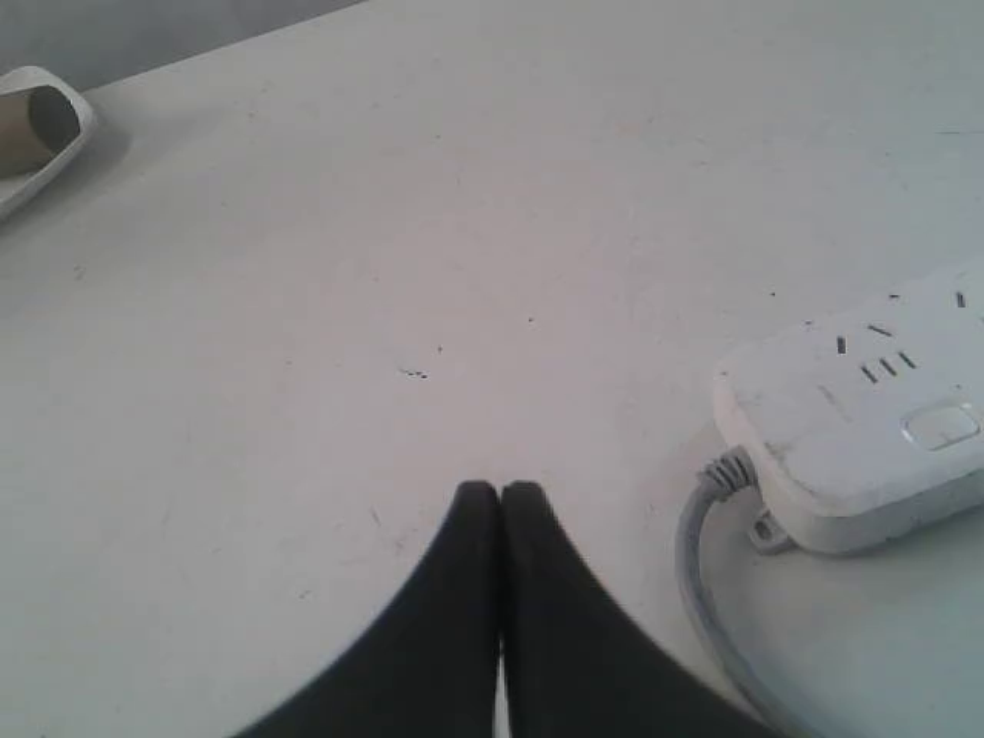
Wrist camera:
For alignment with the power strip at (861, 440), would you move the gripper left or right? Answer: right
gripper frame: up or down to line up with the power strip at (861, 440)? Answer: down
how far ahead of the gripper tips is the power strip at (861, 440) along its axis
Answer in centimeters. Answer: 7.9
